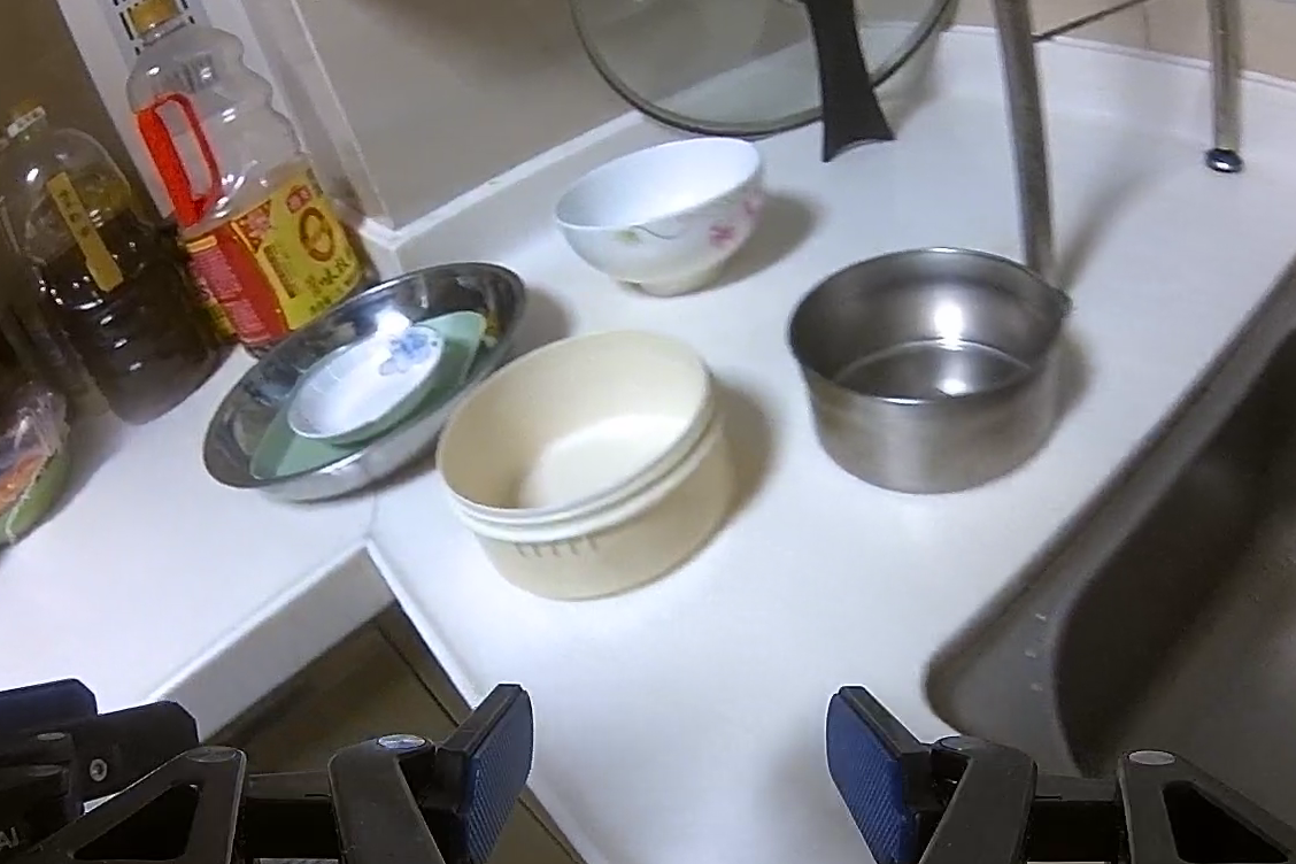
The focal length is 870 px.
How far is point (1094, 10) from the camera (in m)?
0.515
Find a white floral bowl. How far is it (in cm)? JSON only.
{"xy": [658, 220], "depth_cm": 43.2}
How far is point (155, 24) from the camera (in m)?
0.455
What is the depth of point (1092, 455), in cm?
32.2
